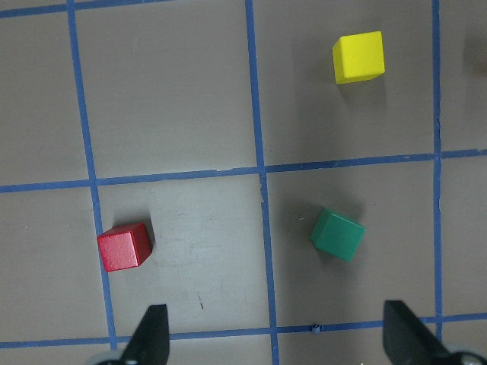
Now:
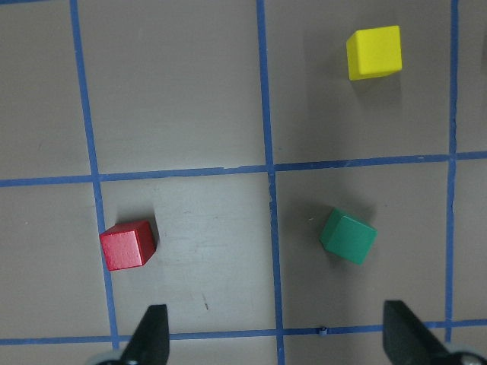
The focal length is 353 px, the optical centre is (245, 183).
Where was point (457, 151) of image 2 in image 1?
[442, 150]
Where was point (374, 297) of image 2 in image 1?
[365, 294]
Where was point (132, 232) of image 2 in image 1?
[128, 233]
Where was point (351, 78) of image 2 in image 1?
[337, 82]
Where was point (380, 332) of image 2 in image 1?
[373, 330]
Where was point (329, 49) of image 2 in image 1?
[315, 55]
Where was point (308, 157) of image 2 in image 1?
[298, 159]
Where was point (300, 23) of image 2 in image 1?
[287, 31]
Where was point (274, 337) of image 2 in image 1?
[268, 335]
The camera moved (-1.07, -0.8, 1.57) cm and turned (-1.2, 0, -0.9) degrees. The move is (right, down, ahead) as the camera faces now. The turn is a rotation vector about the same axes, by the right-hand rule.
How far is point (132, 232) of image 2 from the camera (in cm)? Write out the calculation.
Same point in image 1: (128, 233)
Lens distortion: small
Corrected for the turn = (128, 233) rotated by (1.2, 0, 0.9) degrees = (128, 224)
Parallax in y = 224 − 232 = -8 px, too small to triangulate
Estimated depth ≈ 43.7 cm
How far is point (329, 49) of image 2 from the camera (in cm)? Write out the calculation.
Same point in image 1: (315, 55)
Lens distortion: small
Corrected for the turn = (315, 55) rotated by (1.2, 0, 0.9) degrees = (318, 48)
Parallax in x = 318 − 329 = -11 px
Pixels from centre = 318 − 245 = 73 px
Depth = (focal length × move right − pixels from centre × move ahead) ÷ parallax = (353 × (-1.07) − 73 × 1.57) ÷ (-11) = (-377.71 − 114.61) ÷ (-11) = -492.32 ÷ (-11) = 44.8 cm
